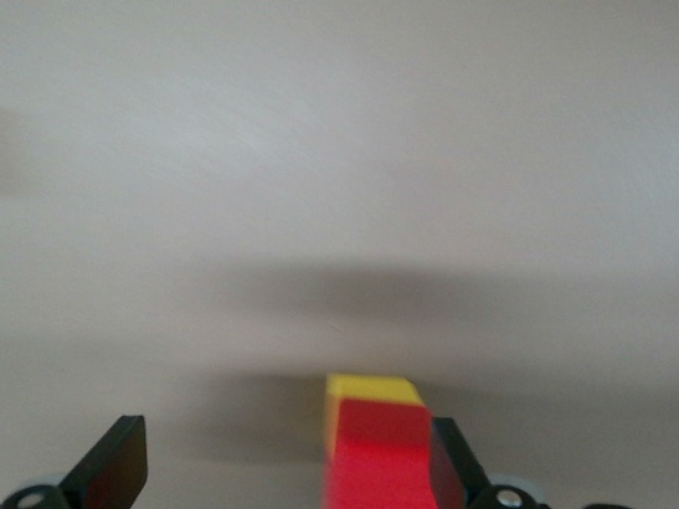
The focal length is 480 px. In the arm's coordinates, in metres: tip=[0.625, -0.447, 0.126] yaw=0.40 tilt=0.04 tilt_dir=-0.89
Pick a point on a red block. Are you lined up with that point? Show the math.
Red block: at (379, 471)
Where the gripper would land: (300, 319)
Gap right in the picture ≈ 0.036 m
Gap up in the picture ≈ -0.042 m
Picture right, in the arm's axes = (cos(yaw), sin(yaw)) = (cos(0.40), sin(0.40)) = (0.921, 0.389)
Picture up, in the arm's axes = (-sin(yaw), cos(yaw)) = (-0.389, 0.921)
Move = gap right × picture right + gap up × picture up = 0.036 × (0.921, 0.389) + (-0.042) × (-0.389, 0.921) = (0.049, -0.025) m
Target = tip + move = (0.625, -0.447) + (0.049, -0.025) = (0.674, -0.472) m
Length of the move = √(0.049² + (-0.025)²) = 0.055 m
Lined up (within 0.02 m)? 0.055 ≥ 0.02, so no
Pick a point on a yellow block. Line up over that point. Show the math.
Yellow block: at (371, 386)
Where the gripper would land: (300, 319)
Gap right in the picture ≈ 0.042 m
Gap up in the picture ≈ -0.037 m
Picture right, in the arm's axes = (cos(yaw), sin(yaw)) = (cos(0.40), sin(0.40)) = (0.921, 0.389)
Picture up, in the arm's axes = (-sin(yaw), cos(yaw)) = (-0.389, 0.921)
Move = gap right × picture right + gap up × picture up = 0.042 × (0.921, 0.389) + (-0.037) × (-0.389, 0.921) = (0.053, -0.018) m
Target = tip + move = (0.625, -0.447) + (0.053, -0.018) = (0.678, -0.465) m
Length of the move = √(0.053² + (-0.018)²) = 0.056 m
Lined up before the move (within 0.02 m)? 0.056 ≥ 0.02, so no
